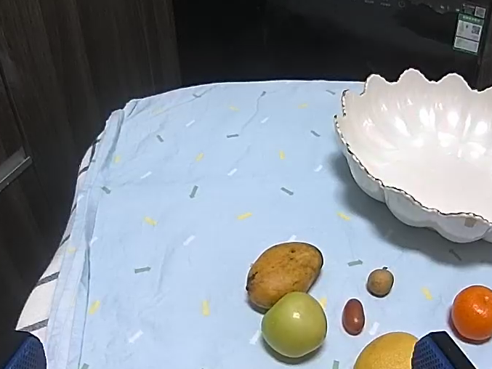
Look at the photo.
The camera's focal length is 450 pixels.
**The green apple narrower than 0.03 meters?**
no

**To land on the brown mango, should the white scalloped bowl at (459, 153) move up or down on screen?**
down

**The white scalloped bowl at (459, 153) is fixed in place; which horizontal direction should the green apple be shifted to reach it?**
right

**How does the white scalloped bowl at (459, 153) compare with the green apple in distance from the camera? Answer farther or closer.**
farther

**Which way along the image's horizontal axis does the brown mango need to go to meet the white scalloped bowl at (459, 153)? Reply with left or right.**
right

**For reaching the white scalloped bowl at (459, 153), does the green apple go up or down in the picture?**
up

